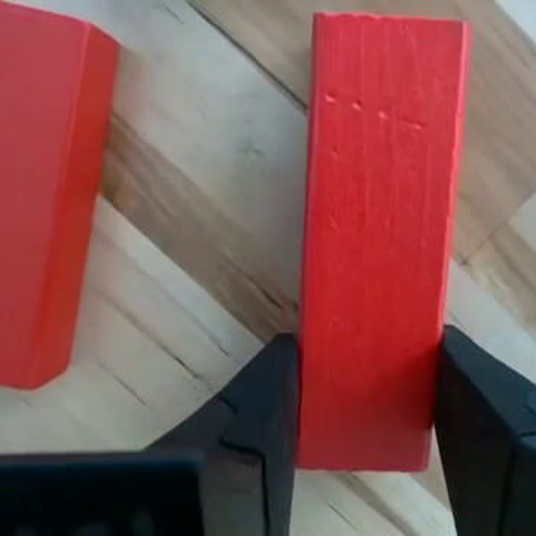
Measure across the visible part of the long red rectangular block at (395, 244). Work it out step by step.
True span: about 2.7 cm
Endpoints: (302, 239), (450, 247)
Span in pixels = sqrt((450 - 302)^2 + (247 - 239)^2) = 148 px
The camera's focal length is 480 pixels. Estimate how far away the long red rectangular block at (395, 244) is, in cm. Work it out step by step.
Distance from the camera = focal length * true span / span in pixels = 480 * 2.7 / 148 = 8.8 cm
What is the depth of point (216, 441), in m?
0.061
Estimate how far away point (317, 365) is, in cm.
9.1
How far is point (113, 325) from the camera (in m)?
0.105
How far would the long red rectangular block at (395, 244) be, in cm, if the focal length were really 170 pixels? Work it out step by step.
Distance from the camera = focal length * true span / span in pixels = 170 * 2.7 / 148 = 3.1 cm
